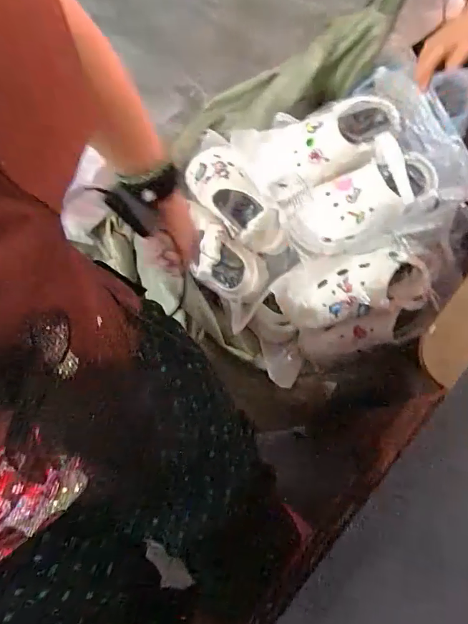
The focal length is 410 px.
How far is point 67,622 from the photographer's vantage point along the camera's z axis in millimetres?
390

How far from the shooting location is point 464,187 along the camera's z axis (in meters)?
0.649

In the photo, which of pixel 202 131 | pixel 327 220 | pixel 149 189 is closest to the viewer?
pixel 149 189

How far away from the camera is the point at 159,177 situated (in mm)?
482

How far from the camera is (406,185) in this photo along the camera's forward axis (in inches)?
24.53

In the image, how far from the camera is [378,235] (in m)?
0.687

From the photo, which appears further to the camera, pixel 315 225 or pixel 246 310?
pixel 246 310

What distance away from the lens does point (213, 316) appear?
776 millimetres

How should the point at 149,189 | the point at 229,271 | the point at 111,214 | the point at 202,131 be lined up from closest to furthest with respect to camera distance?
the point at 149,189
the point at 229,271
the point at 202,131
the point at 111,214

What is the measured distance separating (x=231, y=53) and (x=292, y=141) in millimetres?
929

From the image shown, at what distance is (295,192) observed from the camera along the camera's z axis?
26.41 inches

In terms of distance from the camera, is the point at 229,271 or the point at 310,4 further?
the point at 310,4

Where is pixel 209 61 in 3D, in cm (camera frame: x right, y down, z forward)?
(-8.2, -83.6, 137.0)

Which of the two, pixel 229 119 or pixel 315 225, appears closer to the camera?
pixel 315 225

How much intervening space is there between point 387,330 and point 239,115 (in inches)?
20.67

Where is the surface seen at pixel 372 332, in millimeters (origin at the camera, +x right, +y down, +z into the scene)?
(252, 37, 748)

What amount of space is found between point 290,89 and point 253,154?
199mm

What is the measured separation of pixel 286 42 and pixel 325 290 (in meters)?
1.058

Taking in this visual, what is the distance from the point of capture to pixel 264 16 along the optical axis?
142.4cm

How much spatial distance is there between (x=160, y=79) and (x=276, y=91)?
713 millimetres

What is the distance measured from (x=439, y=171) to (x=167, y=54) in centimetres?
109.5

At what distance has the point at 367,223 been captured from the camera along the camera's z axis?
0.646 metres

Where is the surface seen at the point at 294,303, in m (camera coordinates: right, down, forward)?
(0.102, -0.014, 0.691)
